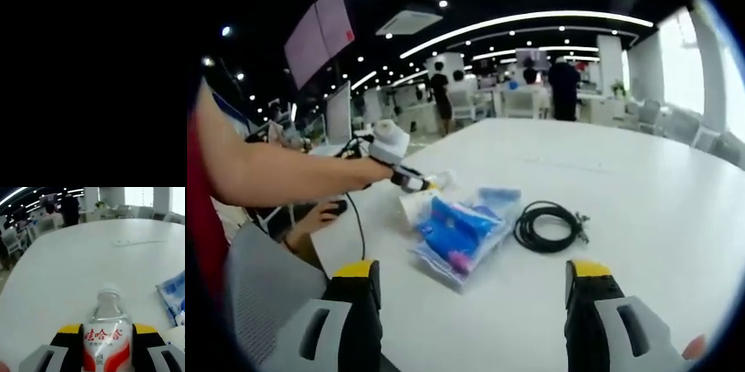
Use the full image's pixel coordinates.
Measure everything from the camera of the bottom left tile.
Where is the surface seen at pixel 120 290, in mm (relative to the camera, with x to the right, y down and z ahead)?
(53, 20, 179)

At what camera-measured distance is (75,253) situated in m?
0.319

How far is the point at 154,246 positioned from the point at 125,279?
229 millimetres

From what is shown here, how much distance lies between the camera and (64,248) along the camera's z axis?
373 millimetres

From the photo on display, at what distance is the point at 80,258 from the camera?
0.291 metres

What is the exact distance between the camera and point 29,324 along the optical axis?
15.0cm

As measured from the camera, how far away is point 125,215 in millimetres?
2199

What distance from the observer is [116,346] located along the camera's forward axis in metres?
0.064

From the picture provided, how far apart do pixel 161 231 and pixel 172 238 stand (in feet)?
0.410

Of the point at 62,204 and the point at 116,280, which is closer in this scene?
the point at 116,280

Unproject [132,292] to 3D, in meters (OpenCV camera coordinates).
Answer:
(0.073, 0.023, 0.171)

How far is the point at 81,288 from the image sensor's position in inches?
7.78

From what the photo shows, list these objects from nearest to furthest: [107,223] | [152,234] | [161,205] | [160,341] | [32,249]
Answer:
[160,341], [152,234], [32,249], [107,223], [161,205]

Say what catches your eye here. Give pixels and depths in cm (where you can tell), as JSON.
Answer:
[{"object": "water bottle", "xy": [107, 343]}, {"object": "white table", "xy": [79, 266], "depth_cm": 25.9}]

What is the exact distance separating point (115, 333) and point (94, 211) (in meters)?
3.114

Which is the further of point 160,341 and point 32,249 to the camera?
point 32,249

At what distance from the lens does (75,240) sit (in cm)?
42.4

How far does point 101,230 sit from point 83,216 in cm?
255.0
